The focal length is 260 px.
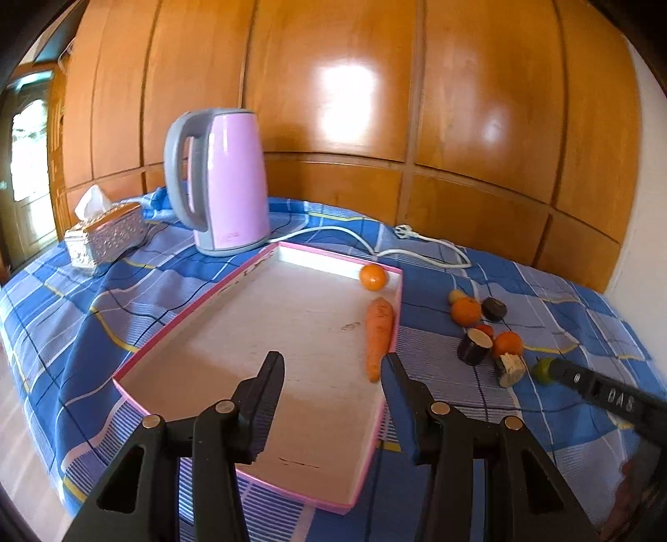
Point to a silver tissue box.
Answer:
(104, 236)

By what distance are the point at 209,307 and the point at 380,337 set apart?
17.5 cm

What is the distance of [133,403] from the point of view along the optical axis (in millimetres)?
122

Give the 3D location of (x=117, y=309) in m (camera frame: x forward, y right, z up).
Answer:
(0.247, -0.276, -0.025)

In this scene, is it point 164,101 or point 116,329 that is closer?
point 116,329

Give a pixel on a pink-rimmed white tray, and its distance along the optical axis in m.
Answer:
[259,267], 0.338 m

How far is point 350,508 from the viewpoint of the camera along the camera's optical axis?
95 mm

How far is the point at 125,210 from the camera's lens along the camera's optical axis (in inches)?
14.88

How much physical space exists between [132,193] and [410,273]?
87.2 cm

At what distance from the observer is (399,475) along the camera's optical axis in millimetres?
137

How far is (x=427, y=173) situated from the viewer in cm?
48.2

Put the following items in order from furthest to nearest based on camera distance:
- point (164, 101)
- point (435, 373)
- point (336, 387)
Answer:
point (164, 101), point (435, 373), point (336, 387)

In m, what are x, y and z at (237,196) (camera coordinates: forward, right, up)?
(0.361, -0.145, 0.146)

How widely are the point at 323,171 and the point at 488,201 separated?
1.243 feet

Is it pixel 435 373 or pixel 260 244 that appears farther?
pixel 260 244

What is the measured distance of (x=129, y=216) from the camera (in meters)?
0.387

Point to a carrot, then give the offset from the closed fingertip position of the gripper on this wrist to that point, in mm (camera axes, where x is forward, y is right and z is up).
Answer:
(378, 334), offset (97, 43, -5)

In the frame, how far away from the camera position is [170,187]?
28.0 centimetres

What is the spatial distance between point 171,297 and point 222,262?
4.34 inches

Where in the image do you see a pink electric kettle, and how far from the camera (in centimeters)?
(225, 179), 33.8 centimeters

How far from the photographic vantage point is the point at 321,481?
0.428 feet

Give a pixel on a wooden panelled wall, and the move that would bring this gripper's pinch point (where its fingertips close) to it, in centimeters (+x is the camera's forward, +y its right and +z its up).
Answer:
(375,104), offset (29.1, 9.2, 41.7)
